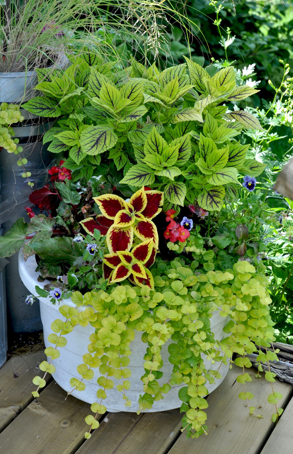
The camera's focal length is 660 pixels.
the white ceramic planter pot max extent = 0.46 metres.
the reddish begonia foliage at (44,198) span across = 0.06 metres.
width of the golden creeping jenny plant at (165,323) in scene = 0.46 metres.
estimated width of the red and yellow coleus plant at (124,232) = 0.17 metres.
